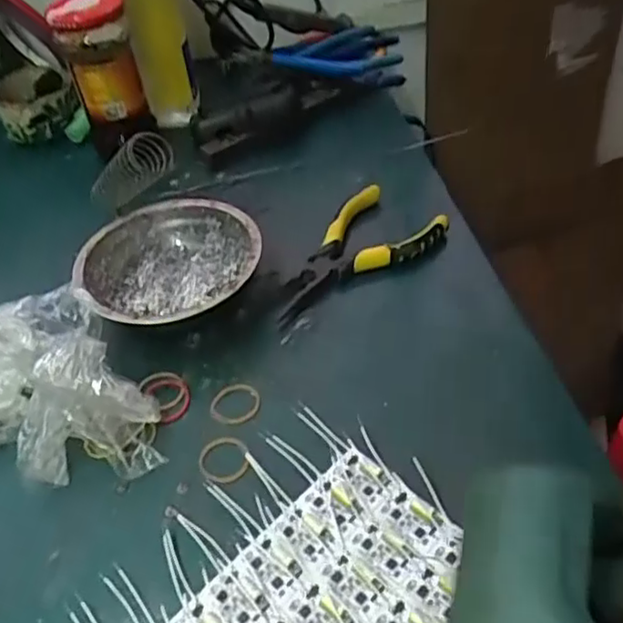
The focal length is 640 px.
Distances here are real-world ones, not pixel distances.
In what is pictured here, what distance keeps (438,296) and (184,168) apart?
0.861 ft

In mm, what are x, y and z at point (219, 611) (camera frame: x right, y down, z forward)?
(-44, 143, 305)

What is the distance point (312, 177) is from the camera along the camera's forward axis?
0.525 m

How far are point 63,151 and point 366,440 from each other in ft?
1.448

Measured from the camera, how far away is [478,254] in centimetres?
47.2

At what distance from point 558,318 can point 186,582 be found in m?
0.885

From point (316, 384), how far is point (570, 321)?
2.621ft

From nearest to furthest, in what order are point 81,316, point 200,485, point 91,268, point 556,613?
point 556,613
point 200,485
point 81,316
point 91,268

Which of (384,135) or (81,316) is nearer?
(81,316)

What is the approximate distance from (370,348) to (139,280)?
17.4 centimetres

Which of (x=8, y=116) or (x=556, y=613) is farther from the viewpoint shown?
(x=8, y=116)

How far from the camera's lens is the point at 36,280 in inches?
32.33

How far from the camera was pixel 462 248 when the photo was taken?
474mm

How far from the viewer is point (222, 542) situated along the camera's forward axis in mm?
330

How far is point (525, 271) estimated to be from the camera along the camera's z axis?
0.943 metres

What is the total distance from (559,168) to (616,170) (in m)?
0.230

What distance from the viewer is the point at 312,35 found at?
585 mm

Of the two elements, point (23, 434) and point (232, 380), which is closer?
point (23, 434)

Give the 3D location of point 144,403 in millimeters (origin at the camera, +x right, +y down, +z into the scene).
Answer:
(-98, 54, 376)

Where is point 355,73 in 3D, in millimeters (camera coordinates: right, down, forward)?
(38, -203, 544)

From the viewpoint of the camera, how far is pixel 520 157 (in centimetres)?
96.3

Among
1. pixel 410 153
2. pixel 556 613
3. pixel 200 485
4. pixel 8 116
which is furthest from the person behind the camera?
pixel 8 116

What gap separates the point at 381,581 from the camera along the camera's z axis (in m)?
0.308
